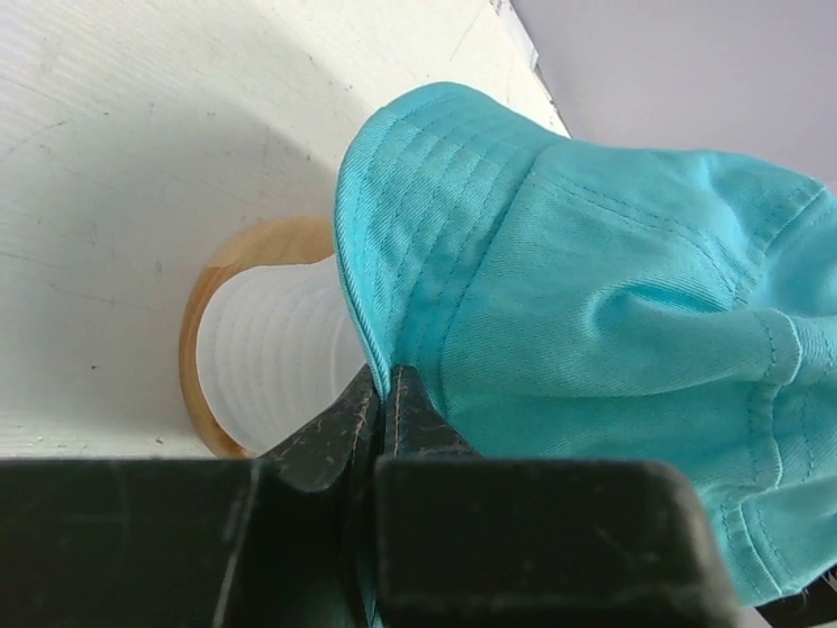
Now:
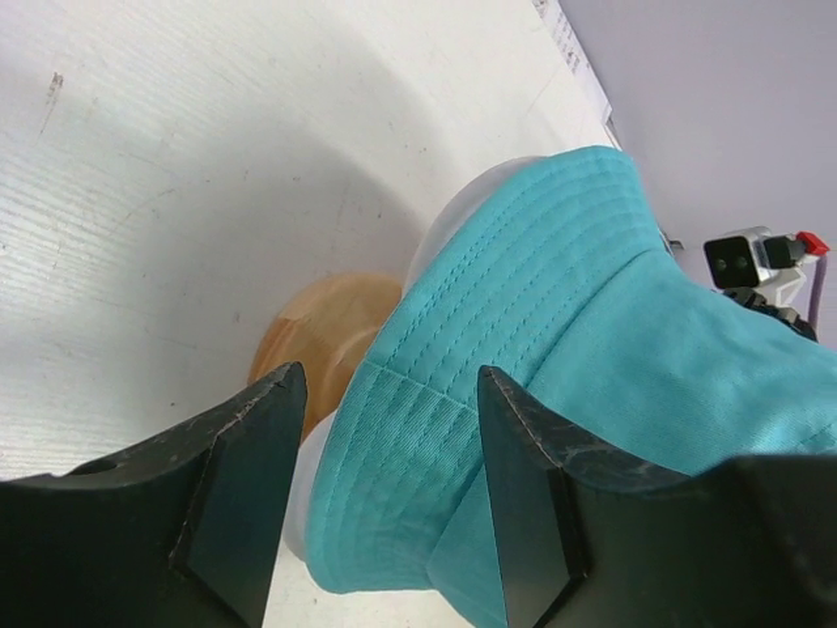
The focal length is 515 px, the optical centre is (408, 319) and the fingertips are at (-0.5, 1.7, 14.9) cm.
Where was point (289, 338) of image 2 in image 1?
[221, 286]
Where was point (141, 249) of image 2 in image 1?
[32, 190]
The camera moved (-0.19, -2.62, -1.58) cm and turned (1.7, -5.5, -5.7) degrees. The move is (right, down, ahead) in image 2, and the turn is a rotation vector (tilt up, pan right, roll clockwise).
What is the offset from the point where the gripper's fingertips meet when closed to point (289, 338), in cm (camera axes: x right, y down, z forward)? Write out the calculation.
In image 1: (221, 286)
Lens distortion: small
Corrected for the turn = (221, 286) rotated by (-1.7, 5.5, 5.7) degrees = (279, 287)
Shift in y = 287 - 338 = -51 px
Pixels from centre = 287 - 319 = -32 px
Depth = (focal length × move down - pixels from centre × move ahead) / shift = (515 × (-2.62) - (-32) × (-1.58)) / (-51) = (-1349.3 - 50.56) / (-51) = -1399.86 / (-51) = 27.4 cm
Right of the camera = (x - centre x) × depth / focal length = (289 - 408) × 27.4 / 515 = -6.3 cm
Down from the camera = (y - centre y) × depth / focal length = (338 - 319) × 27.4 / 515 = 1.0 cm
Offset = (right, down, depth) - fingertips = (-6.3, 1.0, 27.4) - (-0.5, 1.7, 14.9) = (-5.8, -0.7, 12.5) cm
Is that point where the fingertips would close? no
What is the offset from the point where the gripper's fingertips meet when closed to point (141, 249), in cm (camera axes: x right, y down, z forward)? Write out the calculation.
In image 1: (32, 190)
Lens distortion: small
Corrected for the turn = (32, 190) rotated by (-1.7, 5.5, 5.7) degrees = (118, 182)
Shift in y = 182 - 249 = -67 px
Pixels from centre = 182 - 319 = -137 px
Depth = (focal length × move down - pixels from centre × move ahead) / shift = (515 × (-2.62) - (-137) × (-1.58)) / (-67) = (-1349.3 - 216.46) / (-67) = -1565.76 / (-67) = 23.4 cm
Right of the camera = (x - centre x) × depth / focal length = (141 - 408) × 23.4 / 515 = -12.1 cm
Down from the camera = (y - centre y) × depth / focal length = (249 - 319) × 23.4 / 515 = -3.2 cm
Offset = (right, down, depth) - fingertips = (-12.1, -3.2, 23.4) - (-0.5, 1.7, 14.9) = (-11.6, -4.9, 8.5) cm
Is that point where the fingertips would close? no
